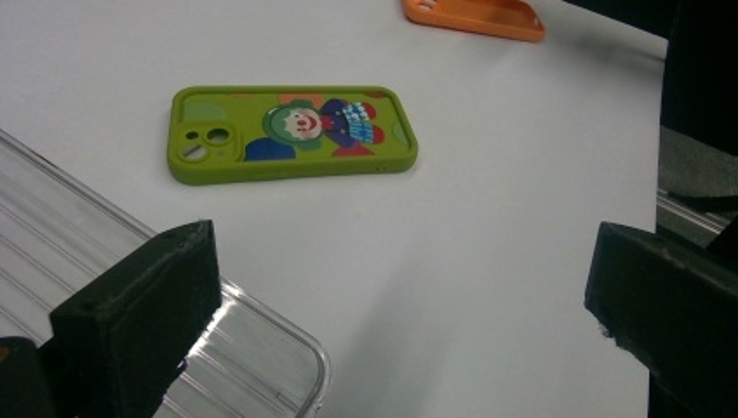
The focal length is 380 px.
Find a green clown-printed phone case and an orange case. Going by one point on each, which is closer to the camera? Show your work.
Green clown-printed phone case: pixel (249, 133), depth ≈ 22.9 cm
Orange case: pixel (498, 18), depth ≈ 41.4 cm
Comparison: 22.9 < 41.4
Answer: green clown-printed phone case
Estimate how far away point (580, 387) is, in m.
0.18
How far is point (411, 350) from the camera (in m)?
0.17
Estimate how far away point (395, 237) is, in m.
0.21
